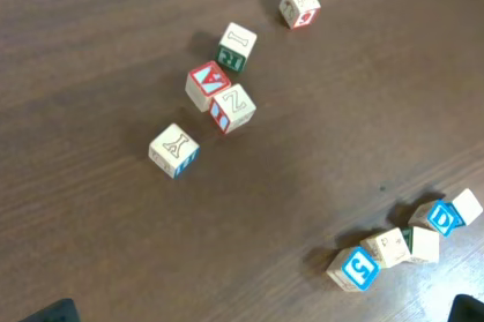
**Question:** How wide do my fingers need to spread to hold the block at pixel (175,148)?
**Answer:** 1.4in

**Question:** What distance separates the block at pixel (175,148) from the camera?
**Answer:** 12.5in

